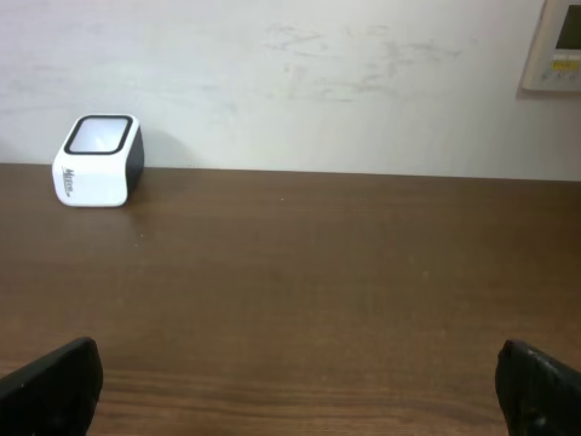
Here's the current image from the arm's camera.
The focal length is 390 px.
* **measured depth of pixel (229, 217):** 19.6 inches
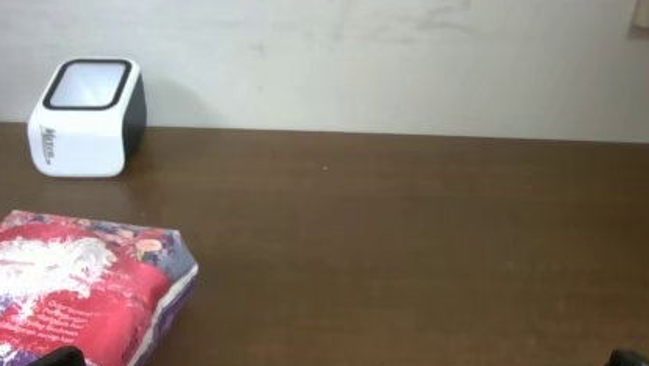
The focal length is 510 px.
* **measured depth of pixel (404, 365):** 12.2 inches
